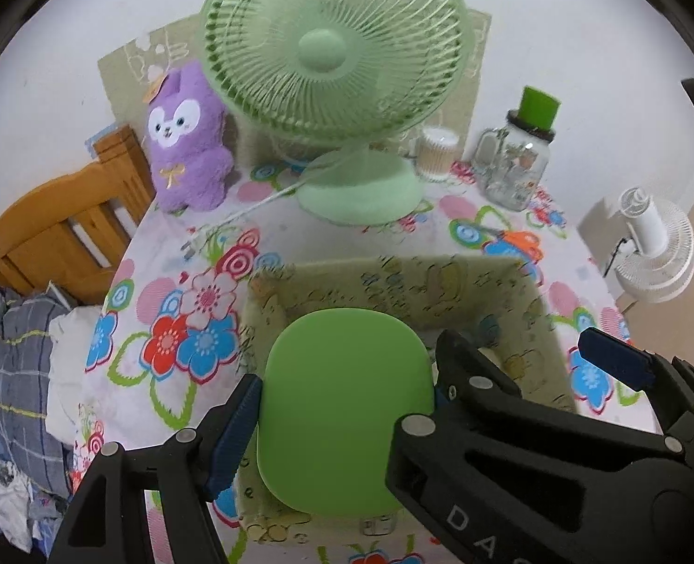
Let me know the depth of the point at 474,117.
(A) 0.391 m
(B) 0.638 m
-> A
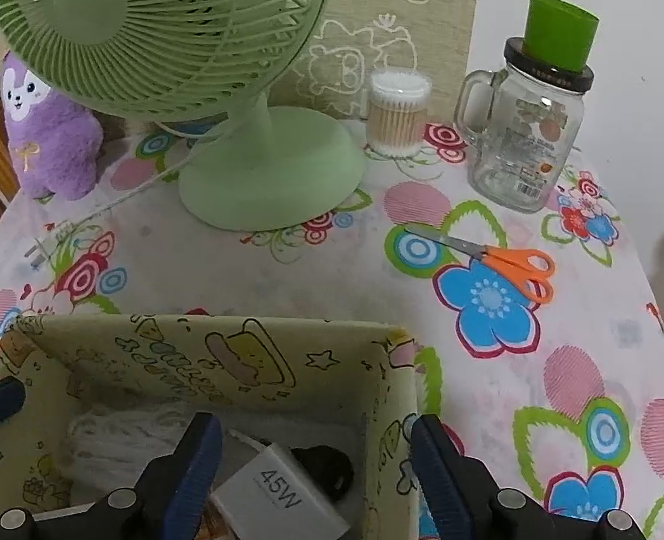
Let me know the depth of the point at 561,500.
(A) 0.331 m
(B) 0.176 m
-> B
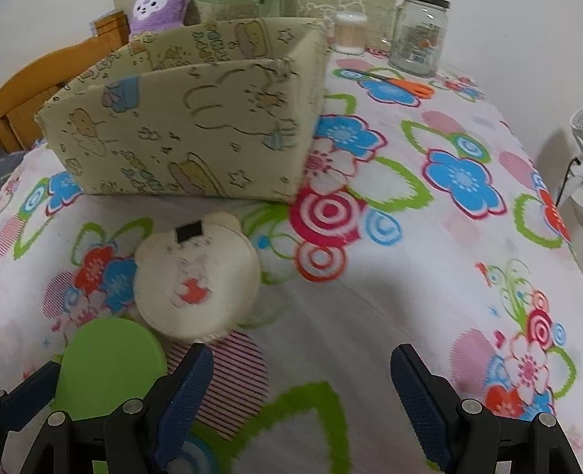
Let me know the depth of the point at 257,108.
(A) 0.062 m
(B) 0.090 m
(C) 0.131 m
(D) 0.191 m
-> C
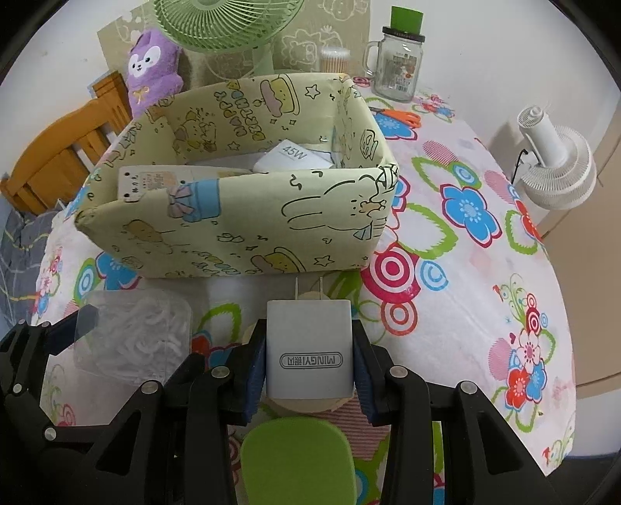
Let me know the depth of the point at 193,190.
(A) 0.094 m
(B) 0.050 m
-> A
